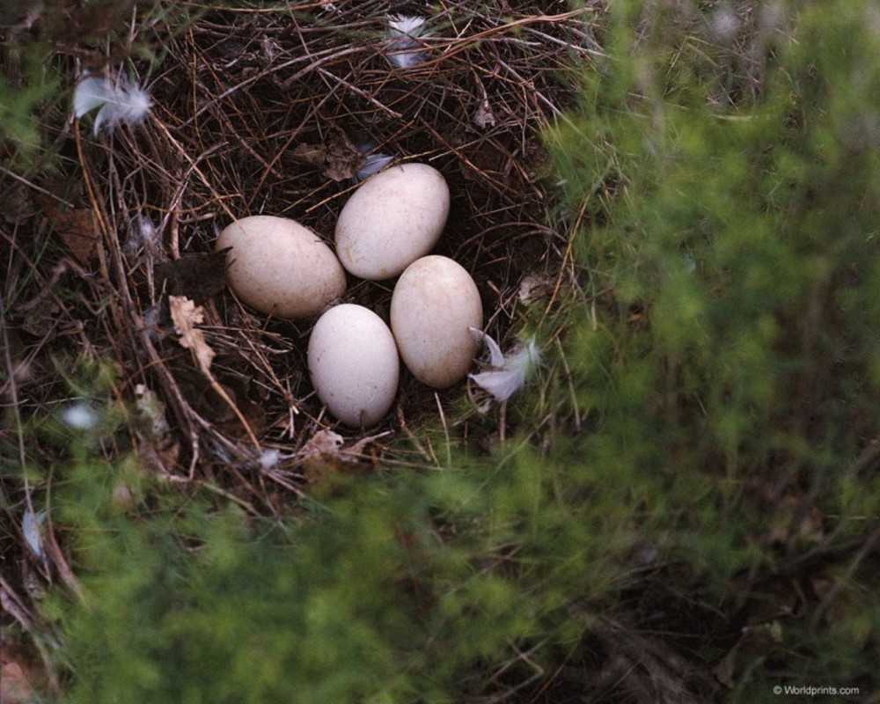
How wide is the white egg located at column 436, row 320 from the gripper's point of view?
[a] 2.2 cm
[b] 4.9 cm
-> b
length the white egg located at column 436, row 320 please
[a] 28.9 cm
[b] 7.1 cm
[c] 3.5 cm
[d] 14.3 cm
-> b
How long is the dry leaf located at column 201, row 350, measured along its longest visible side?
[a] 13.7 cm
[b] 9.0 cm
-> b
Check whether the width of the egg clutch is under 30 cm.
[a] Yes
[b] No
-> a
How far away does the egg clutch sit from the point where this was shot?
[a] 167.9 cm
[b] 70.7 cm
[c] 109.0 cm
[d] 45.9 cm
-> b
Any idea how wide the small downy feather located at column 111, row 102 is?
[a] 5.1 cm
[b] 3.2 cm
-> b
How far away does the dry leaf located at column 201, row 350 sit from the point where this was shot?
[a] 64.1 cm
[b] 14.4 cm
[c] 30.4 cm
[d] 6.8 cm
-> a
